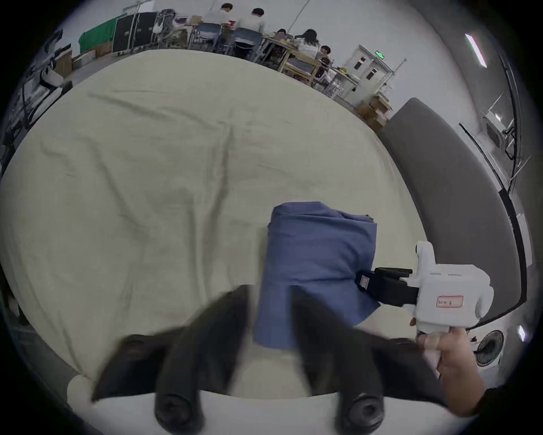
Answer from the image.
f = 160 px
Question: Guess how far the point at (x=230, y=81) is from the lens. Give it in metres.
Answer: Maybe 0.439 metres.

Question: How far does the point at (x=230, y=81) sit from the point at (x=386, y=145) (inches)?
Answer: ~45.1 inches

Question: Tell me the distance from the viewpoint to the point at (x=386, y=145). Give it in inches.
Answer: Estimated at 36.9 inches.

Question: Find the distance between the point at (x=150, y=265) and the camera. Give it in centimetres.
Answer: The point at (x=150, y=265) sits about 14.9 centimetres away.

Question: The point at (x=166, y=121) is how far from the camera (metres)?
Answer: That's 0.244 metres.

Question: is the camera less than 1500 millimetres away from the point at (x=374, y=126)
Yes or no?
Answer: no

